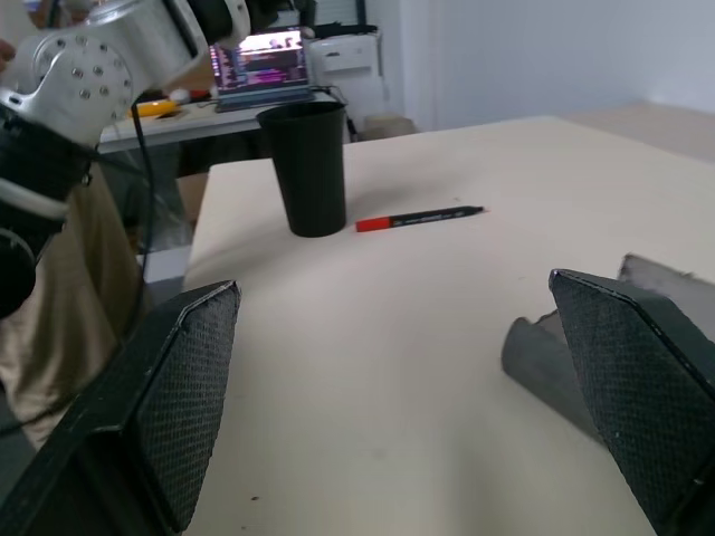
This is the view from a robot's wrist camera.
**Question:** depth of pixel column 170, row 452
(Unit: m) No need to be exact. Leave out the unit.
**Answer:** 0.06

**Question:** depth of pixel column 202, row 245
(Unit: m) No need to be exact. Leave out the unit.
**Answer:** 0.43

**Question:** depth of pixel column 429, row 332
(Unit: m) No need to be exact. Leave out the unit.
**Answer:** 0.28

